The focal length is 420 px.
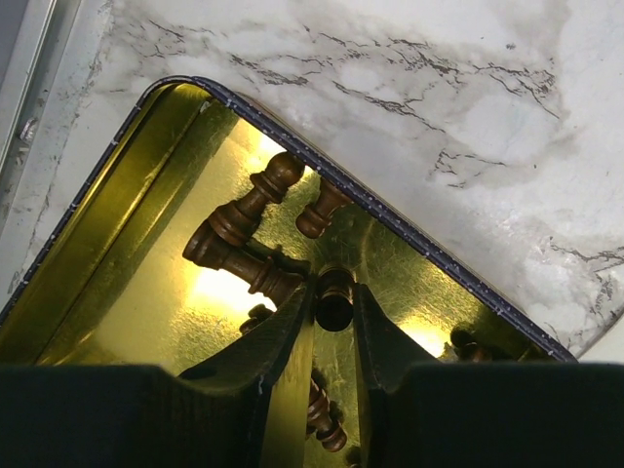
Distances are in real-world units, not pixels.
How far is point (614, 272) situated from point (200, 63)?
19.2 cm

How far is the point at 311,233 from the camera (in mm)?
161

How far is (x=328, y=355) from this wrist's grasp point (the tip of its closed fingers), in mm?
50

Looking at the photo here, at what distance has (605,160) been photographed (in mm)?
160

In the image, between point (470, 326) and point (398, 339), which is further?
point (470, 326)

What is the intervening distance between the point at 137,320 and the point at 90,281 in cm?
2.5

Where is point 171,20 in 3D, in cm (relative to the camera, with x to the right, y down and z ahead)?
(-5.3, -8.0, 16.5)

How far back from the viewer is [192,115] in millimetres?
160

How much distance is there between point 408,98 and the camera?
163 mm

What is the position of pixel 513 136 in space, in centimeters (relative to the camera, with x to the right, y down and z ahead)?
(8.1, -3.9, 16.2)

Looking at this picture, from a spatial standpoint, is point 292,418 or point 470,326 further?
point 470,326

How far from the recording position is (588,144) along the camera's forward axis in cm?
15.9

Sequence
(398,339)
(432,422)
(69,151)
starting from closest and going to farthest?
(432,422)
(398,339)
(69,151)

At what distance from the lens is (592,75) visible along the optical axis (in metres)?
0.154

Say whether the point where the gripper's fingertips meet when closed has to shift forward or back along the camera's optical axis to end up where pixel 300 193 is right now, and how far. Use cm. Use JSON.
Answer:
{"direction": "forward", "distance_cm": 2.3}

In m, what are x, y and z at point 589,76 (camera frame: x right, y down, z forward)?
(0.108, -0.062, 0.154)

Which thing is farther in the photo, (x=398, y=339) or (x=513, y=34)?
(x=513, y=34)

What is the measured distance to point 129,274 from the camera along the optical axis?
0.184 meters

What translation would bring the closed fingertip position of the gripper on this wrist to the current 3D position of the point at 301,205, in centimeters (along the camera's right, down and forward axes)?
(-1.2, -3.2, 2.4)

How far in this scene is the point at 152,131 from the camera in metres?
0.138

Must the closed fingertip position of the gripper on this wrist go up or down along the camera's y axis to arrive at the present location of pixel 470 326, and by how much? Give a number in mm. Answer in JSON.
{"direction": "down", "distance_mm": 20}

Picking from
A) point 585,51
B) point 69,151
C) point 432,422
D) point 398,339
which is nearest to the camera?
point 432,422

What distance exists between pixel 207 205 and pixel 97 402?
14.5 cm

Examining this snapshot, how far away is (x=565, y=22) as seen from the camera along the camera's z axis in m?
0.151

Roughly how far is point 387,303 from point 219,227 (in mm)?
76

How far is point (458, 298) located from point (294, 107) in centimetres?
10.4

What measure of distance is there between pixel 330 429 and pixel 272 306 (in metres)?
0.059
